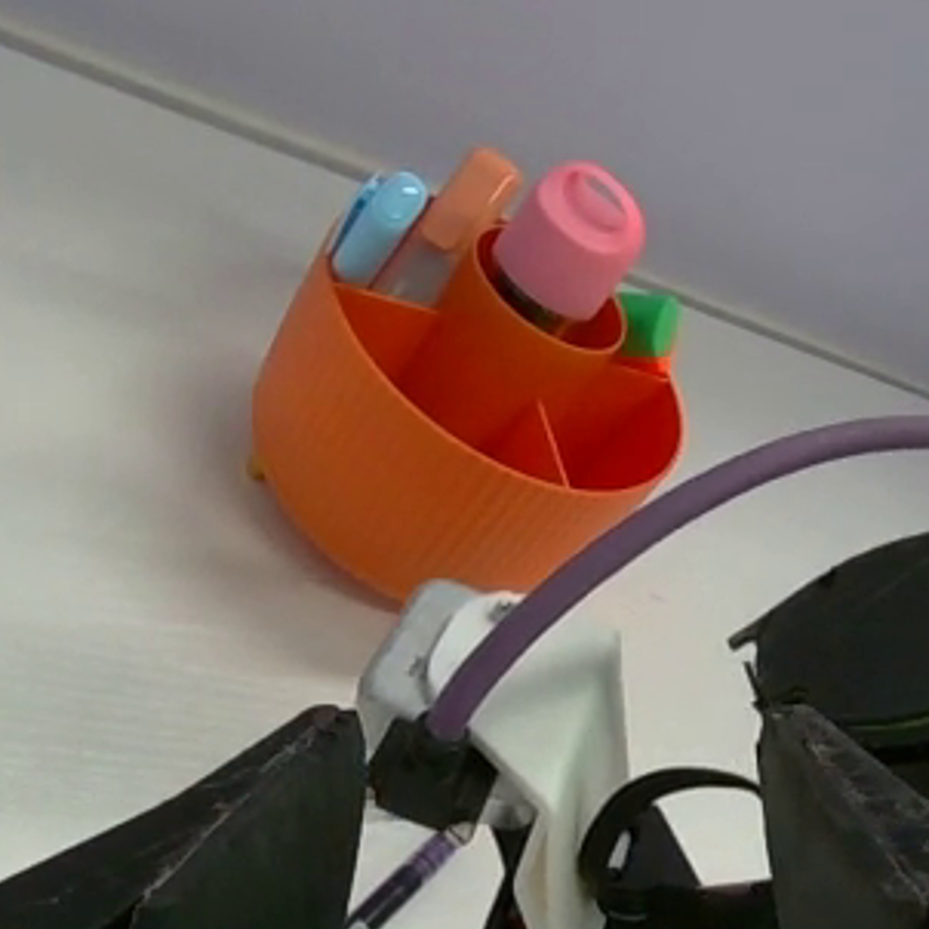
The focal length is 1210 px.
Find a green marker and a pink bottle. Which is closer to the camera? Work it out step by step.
Green marker: pixel (650, 321), depth ≈ 45.7 cm
Pink bottle: pixel (570, 238), depth ≈ 39.8 cm
Compare the depths: 39.8 < 45.7
Answer: pink bottle
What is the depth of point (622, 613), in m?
0.53
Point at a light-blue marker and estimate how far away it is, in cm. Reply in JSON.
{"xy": [376, 223], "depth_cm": 37.5}
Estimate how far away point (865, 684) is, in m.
0.19
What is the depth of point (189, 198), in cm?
53.3
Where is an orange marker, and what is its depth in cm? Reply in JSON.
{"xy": [481, 186], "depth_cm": 42.6}
